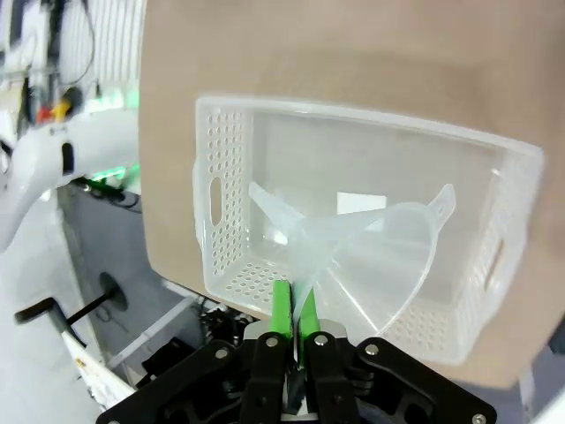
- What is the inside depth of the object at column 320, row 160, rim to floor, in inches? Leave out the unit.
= 2.9
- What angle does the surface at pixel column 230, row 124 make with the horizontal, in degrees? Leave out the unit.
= 87
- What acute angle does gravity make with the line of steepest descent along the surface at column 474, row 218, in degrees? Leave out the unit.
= 89
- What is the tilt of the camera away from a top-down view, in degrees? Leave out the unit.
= 33
